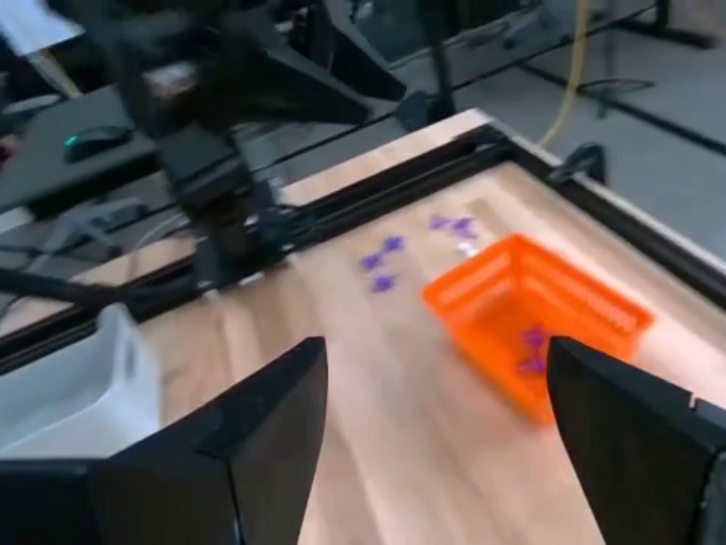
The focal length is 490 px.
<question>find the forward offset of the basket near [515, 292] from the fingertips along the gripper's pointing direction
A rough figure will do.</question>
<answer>Looks like 33cm.</answer>
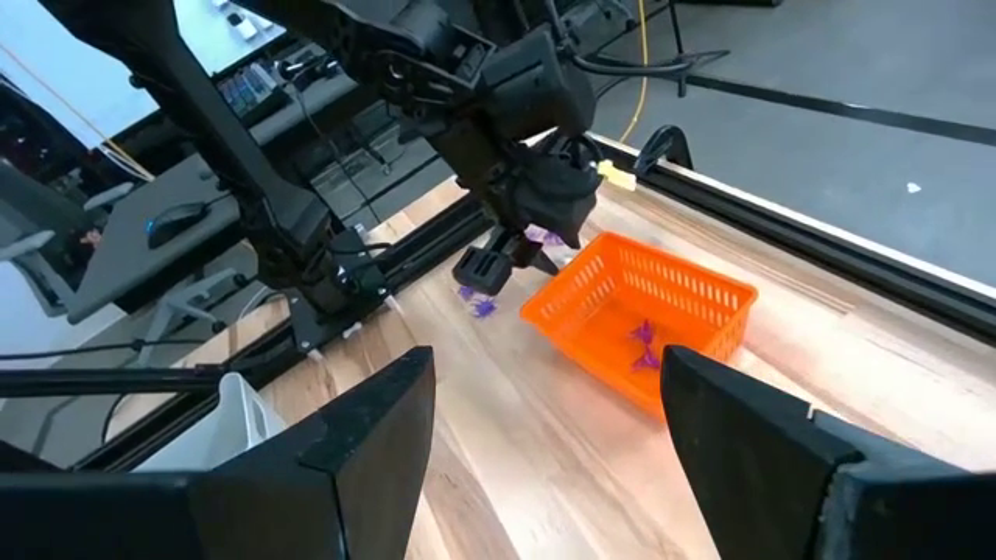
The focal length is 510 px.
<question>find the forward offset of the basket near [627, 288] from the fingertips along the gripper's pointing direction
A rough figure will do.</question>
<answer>Looks like 33cm.</answer>
